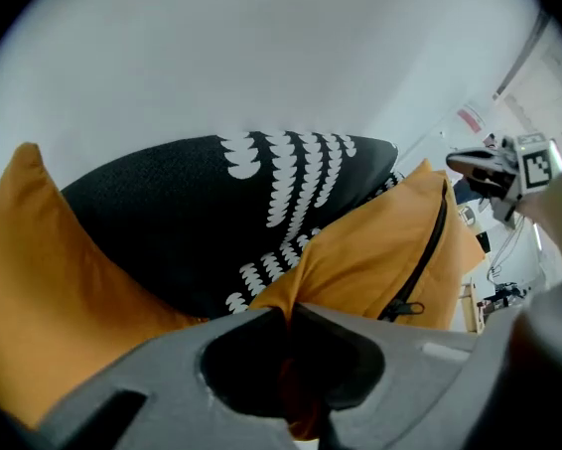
[request] How far into the scene is pixel x=283, y=146, counting from the camera?
[reply] Maybe 8.6 inches.
[request] what depth is pixel x=260, y=164 at
[reply] Close to 8.0 inches.
[request] which one is more distant pixel x=273, y=152 or pixel x=291, y=199
[reply] pixel x=291, y=199
[request] Tell me the distance from the camera to pixel x=294, y=143.
[reply] Roughly 9.0 inches.
